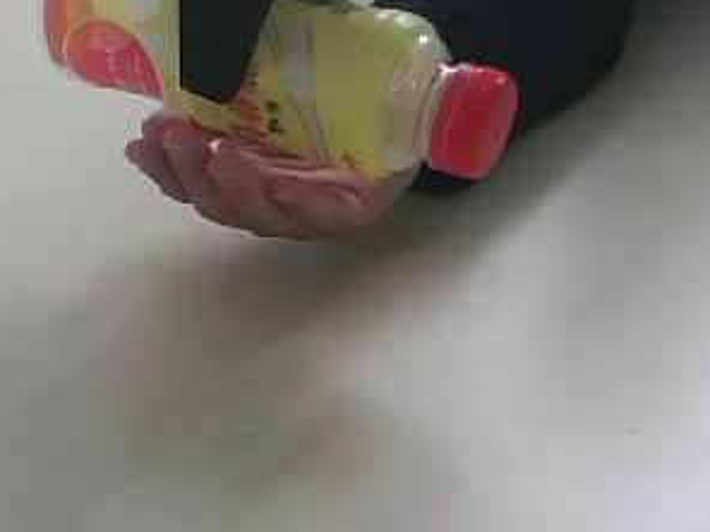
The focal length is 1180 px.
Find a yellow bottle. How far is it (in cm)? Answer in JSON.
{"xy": [356, 85], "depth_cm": 39.0}
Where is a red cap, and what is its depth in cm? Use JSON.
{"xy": [473, 125], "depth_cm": 38.7}
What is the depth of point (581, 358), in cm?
46.3
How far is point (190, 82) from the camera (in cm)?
40.5
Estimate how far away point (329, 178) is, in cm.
42.8
